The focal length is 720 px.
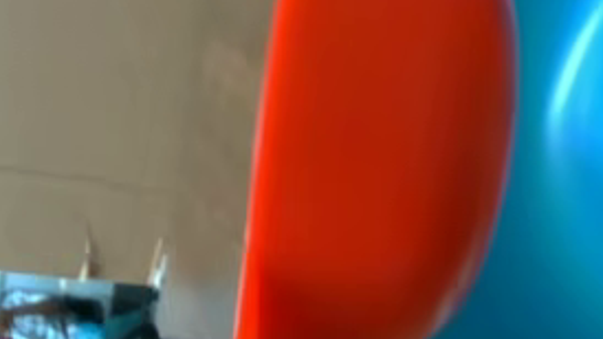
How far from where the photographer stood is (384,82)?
0.280ft

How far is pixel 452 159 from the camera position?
0.087m

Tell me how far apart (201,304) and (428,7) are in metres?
0.744

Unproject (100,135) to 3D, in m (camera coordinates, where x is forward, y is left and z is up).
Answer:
(0.950, 0.273, 0.046)

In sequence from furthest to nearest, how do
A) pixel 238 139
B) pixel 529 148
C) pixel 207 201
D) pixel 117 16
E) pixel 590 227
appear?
pixel 117 16 > pixel 207 201 > pixel 238 139 > pixel 529 148 > pixel 590 227

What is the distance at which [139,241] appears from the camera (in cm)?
101.7

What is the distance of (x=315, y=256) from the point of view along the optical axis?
8.5 centimetres

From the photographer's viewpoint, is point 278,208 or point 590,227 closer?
point 278,208

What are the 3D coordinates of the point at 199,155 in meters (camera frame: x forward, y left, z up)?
(0.890, 0.130, 0.017)

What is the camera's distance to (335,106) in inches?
3.33

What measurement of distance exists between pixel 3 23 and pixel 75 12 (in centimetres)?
8.8

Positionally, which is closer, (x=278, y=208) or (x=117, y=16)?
(x=278, y=208)

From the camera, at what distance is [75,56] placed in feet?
2.958

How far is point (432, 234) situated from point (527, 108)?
18.6cm

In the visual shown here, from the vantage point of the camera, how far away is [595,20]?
242 millimetres

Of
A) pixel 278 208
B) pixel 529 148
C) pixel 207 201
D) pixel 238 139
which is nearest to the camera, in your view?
pixel 278 208

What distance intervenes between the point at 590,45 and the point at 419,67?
0.592ft

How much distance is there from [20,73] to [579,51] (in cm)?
78.3

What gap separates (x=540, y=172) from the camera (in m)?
0.254

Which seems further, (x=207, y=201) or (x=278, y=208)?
(x=207, y=201)

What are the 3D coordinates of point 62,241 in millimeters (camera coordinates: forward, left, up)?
(982, 339, -101)

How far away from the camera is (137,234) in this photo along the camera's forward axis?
3.327ft
